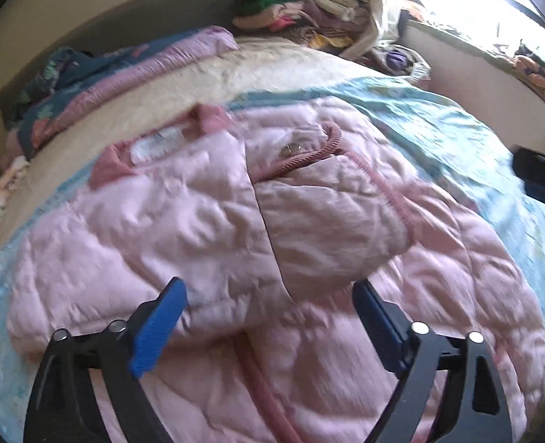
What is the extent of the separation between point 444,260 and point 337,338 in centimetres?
11.0

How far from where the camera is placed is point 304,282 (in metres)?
0.121

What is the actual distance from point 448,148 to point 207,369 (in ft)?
1.444

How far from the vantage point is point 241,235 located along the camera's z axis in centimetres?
14.9

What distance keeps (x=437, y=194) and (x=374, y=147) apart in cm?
8.5

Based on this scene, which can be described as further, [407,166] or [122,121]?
[122,121]

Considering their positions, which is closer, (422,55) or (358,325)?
(358,325)

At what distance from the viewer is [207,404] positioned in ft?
0.349

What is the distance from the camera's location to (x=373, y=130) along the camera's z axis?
0.242 metres

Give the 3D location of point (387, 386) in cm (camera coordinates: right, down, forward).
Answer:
(7.2, 10.2, 10.0)

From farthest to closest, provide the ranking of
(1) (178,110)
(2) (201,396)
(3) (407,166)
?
1. (1) (178,110)
2. (3) (407,166)
3. (2) (201,396)

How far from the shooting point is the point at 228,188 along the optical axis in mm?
172

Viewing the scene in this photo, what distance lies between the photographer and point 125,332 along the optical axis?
0.060m

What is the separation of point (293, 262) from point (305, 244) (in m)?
0.013

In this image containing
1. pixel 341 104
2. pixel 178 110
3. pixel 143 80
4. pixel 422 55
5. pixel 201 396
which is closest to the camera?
pixel 201 396

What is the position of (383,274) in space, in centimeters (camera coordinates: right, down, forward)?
(8.3, 3.9, 15.2)

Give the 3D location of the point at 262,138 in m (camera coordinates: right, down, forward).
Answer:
(-0.010, -0.084, 0.220)

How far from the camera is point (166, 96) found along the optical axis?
540 millimetres

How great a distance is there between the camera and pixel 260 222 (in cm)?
15.0

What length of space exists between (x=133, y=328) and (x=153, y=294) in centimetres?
7.1

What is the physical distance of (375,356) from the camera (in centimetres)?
11.4

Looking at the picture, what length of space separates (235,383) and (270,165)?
167 millimetres

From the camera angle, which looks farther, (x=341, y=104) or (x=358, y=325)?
(x=341, y=104)
